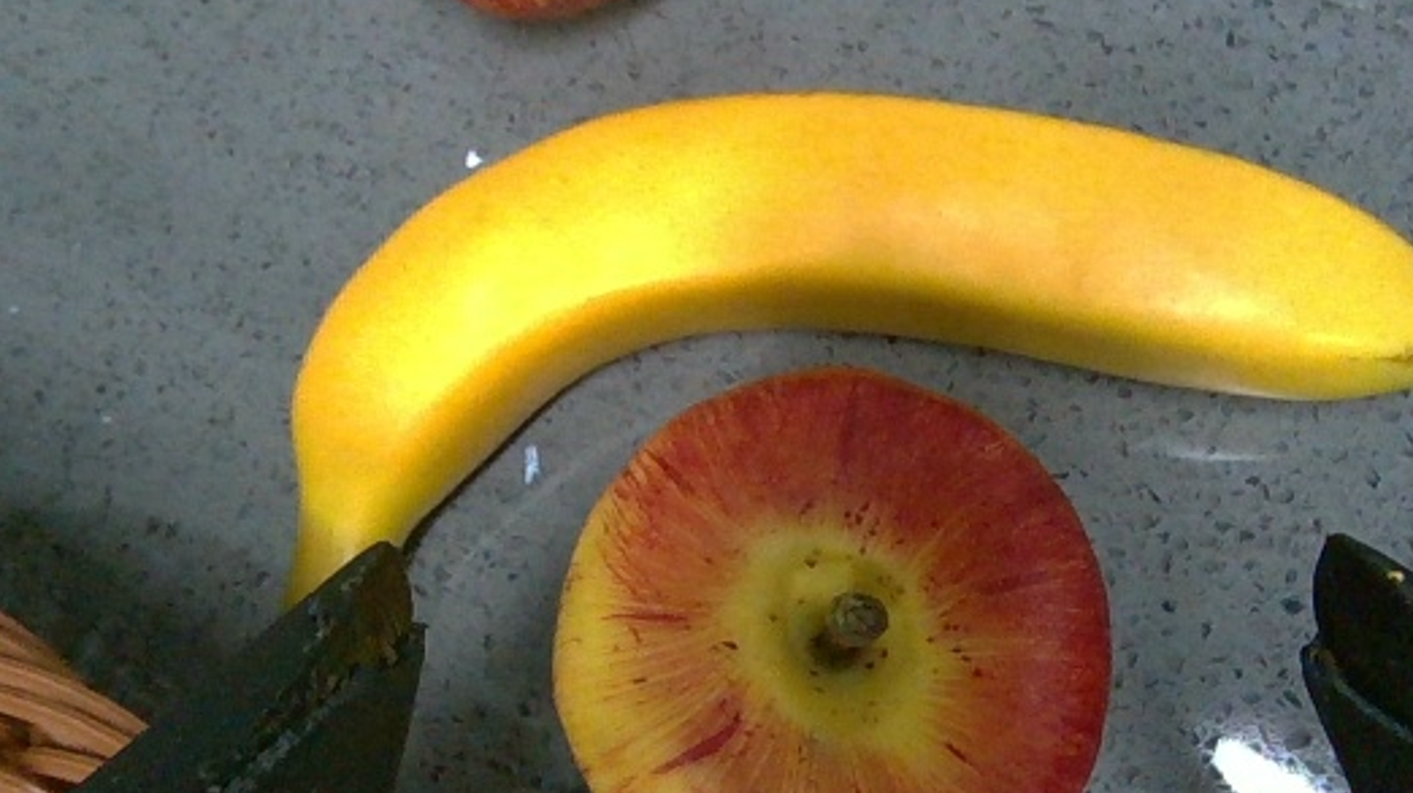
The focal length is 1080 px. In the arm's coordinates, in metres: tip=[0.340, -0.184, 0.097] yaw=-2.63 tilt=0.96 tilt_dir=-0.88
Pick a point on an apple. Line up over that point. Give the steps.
Apple: pixel (835, 726)
Spot straight below the gripper: (864, 593)
Offset right in the image ~ -0.003 m
Offset up in the image ~ -0.014 m
Image right, in the arm's axes = (cos(yaw), sin(yaw)) = (cos(-2.63), sin(-2.63)) = (-0.872, -0.490)
Image up, in the arm's axes = (-sin(yaw), cos(yaw)) = (0.490, -0.872)
Move = offset right * image right + offset up * image up = -0.003 * (-0.872, -0.490) + (-0.014) * (0.490, -0.872) = (-0.004, 0.014) m
Target = tip + move = (0.340, -0.184) + (-0.004, 0.014) = (0.336, -0.170) m
Distance to move = sqrt((-0.004)**2 + 0.014**2) = 0.015 m
Lined up already (within 0.02 m)? 0.015 < 0.02, so yes
